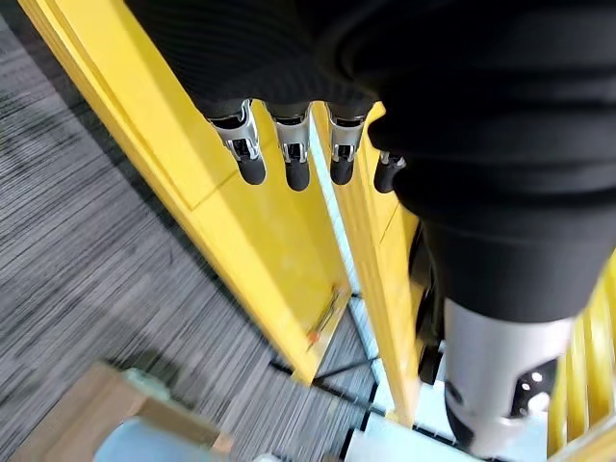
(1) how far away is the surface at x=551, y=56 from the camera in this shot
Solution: 4.0cm
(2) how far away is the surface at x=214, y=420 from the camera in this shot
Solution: 90.9cm
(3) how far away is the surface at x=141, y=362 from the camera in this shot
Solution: 69.3cm
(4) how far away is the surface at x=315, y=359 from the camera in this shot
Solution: 100.9cm
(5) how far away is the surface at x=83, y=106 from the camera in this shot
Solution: 53.9cm
